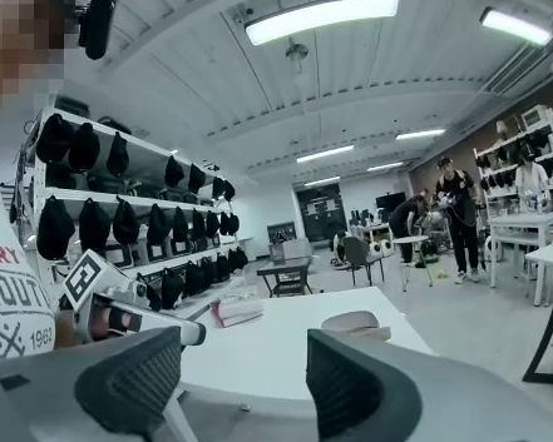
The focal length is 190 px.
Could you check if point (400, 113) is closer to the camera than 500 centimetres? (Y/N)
Y

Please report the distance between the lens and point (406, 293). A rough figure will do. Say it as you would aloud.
two hundred seventeen centimetres

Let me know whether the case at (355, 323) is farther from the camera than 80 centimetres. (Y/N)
N

